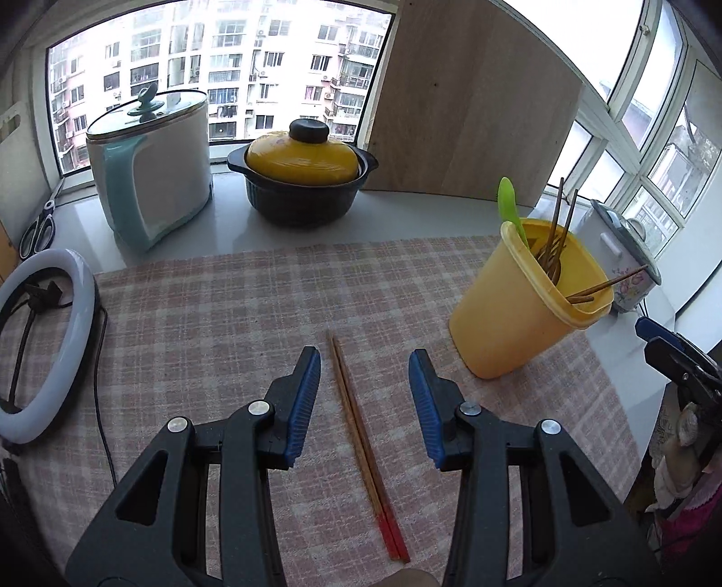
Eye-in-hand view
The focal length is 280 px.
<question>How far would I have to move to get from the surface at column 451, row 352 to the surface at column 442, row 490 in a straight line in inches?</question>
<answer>roughly 5.7 in</answer>
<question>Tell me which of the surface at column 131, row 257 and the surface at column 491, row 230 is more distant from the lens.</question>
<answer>the surface at column 491, row 230</answer>
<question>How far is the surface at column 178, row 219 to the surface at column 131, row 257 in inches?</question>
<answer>roughly 3.0 in</answer>
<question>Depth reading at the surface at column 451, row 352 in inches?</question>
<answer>roughly 11.2 in</answer>
